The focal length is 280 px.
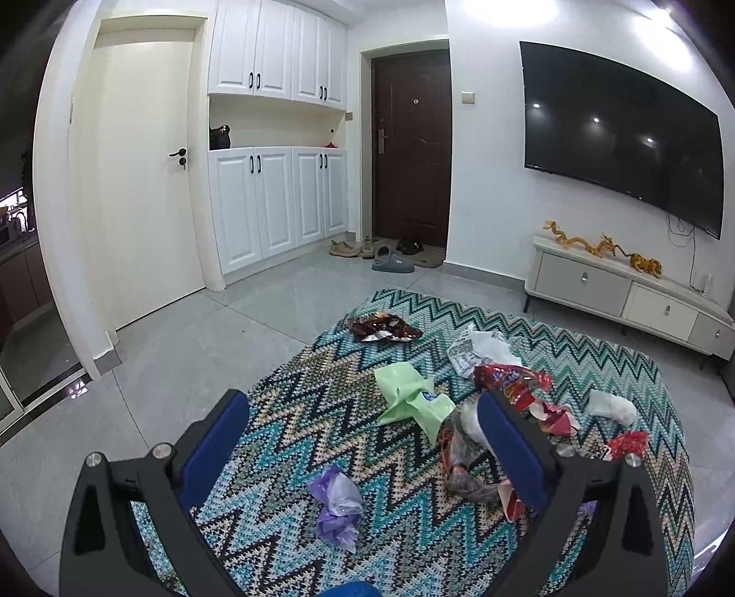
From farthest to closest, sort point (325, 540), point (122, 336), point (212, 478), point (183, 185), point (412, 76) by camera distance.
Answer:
point (412, 76) → point (183, 185) → point (122, 336) → point (325, 540) → point (212, 478)

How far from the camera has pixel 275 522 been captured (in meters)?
0.173

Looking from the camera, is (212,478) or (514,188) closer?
(212,478)

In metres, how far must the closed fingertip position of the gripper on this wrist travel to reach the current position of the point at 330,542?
0.150

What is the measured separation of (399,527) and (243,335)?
1.282 meters

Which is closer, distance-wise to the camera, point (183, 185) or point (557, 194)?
point (557, 194)

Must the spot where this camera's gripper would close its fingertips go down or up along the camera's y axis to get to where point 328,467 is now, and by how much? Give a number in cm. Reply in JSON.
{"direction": "down", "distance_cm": 10.9}

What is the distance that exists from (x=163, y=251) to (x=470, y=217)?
6.595ft

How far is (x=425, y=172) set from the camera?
7.545 ft

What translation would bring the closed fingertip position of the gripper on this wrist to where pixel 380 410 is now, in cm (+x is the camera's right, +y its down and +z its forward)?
(1.8, 7.4, 16.0)

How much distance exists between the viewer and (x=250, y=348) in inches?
47.56

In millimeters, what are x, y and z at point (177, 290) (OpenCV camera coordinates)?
(-1249, -131, 1594)

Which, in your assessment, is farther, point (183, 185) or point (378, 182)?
point (378, 182)

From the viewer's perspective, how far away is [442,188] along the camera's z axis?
89.67 inches

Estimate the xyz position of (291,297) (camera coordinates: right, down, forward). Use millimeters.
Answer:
(-434, -73, 1659)

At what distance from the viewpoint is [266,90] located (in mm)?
1463

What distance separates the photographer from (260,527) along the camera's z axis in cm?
16.7

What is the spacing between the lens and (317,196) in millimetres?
2281

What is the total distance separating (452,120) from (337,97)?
1220 millimetres

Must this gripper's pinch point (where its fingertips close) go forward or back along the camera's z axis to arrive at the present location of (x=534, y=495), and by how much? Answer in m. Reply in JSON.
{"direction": "back", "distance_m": 0.073}

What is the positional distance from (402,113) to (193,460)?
2.848 metres

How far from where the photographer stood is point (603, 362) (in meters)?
0.326

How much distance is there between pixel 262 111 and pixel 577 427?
7.811ft

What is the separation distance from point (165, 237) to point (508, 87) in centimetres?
234.7

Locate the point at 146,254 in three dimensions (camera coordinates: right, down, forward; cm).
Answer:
(-133.7, -34.1, 133.6)

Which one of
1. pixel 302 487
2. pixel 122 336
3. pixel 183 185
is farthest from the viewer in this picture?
pixel 183 185

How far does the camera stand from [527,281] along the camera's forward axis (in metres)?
1.392
